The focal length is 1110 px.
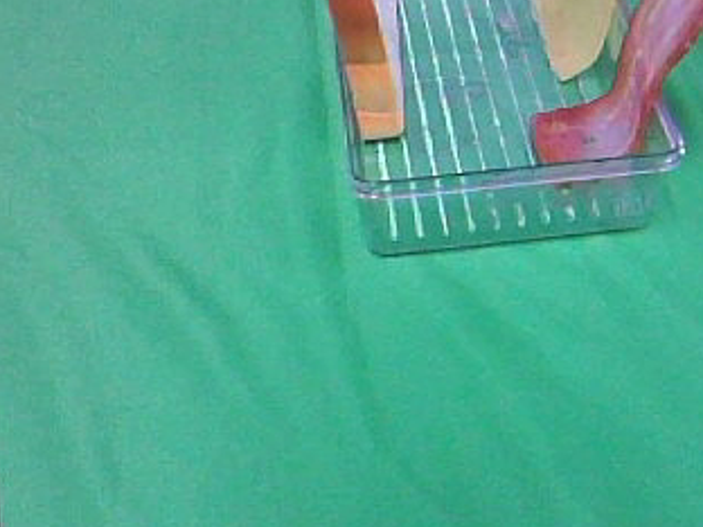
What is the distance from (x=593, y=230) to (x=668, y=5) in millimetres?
98

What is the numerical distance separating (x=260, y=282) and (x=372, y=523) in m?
0.12

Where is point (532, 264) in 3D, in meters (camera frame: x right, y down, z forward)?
(0.075, 0.001, 0.458)

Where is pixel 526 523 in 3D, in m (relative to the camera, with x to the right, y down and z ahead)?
(0.061, 0.091, 0.388)

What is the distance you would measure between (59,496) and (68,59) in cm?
23.3

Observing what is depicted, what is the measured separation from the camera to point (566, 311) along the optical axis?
17.44 inches

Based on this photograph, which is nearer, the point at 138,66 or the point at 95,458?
the point at 95,458

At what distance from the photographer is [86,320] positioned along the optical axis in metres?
0.45

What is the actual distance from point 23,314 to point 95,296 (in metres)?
0.03

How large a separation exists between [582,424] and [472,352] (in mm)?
51

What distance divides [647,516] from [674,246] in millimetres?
125

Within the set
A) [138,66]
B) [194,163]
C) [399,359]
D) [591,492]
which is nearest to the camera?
[591,492]

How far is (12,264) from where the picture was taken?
472 millimetres

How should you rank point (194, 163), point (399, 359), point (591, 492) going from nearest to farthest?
point (591, 492), point (399, 359), point (194, 163)

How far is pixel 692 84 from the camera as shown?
1.712 ft

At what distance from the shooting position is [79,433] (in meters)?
0.42

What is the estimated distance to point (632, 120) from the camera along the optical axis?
1.532 ft

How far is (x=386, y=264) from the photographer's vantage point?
46.2cm

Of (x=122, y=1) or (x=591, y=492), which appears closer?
(x=591, y=492)

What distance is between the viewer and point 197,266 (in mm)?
467

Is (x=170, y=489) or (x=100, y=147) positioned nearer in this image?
(x=170, y=489)

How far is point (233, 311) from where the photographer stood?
45.2cm

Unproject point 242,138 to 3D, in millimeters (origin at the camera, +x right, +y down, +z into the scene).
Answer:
(-50, -57, 512)
